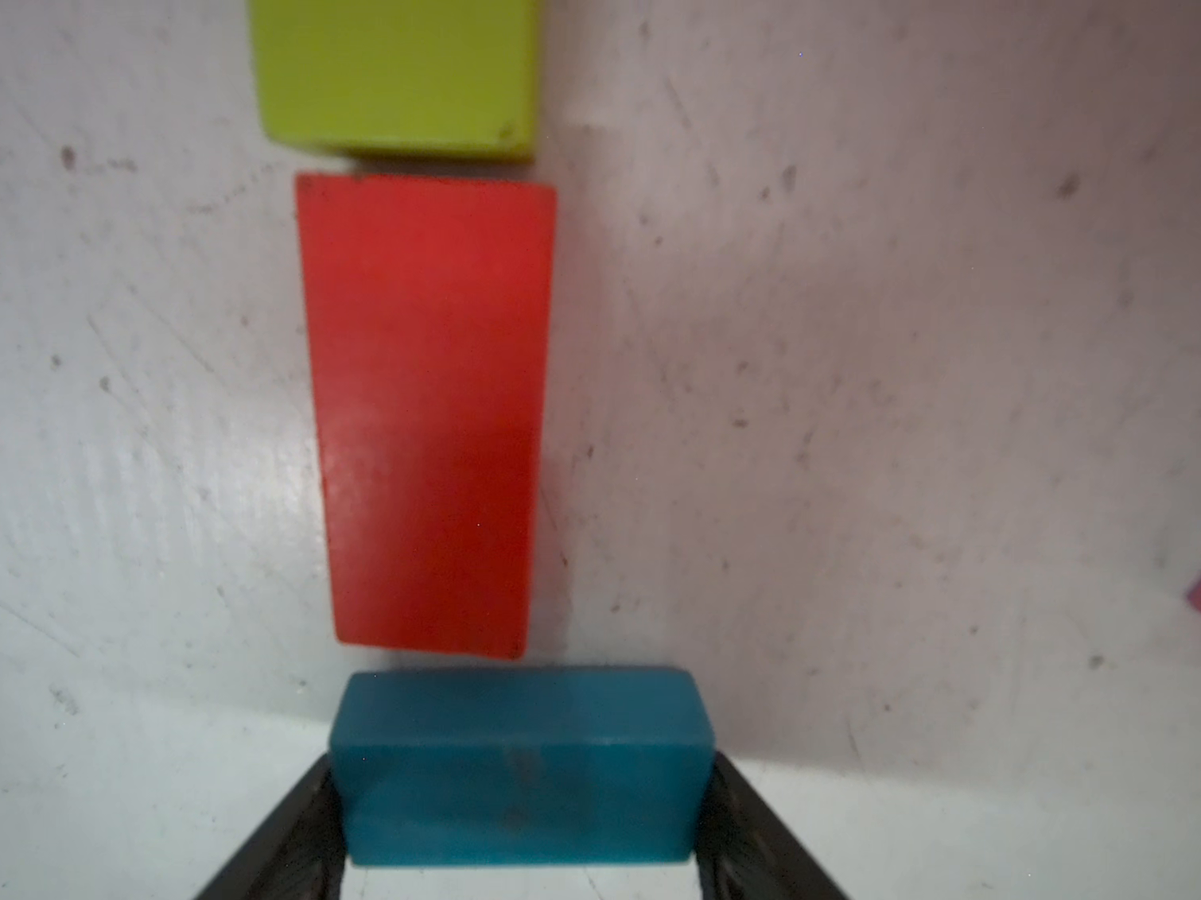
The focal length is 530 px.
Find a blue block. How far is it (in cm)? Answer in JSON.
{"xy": [491, 766], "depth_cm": 8.3}
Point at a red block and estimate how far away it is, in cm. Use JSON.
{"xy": [428, 256], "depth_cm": 6.3}
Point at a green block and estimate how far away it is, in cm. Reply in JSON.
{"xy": [412, 77], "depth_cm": 5.7}
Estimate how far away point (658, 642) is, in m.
0.096
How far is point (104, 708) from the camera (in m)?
0.110
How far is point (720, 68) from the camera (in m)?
0.065
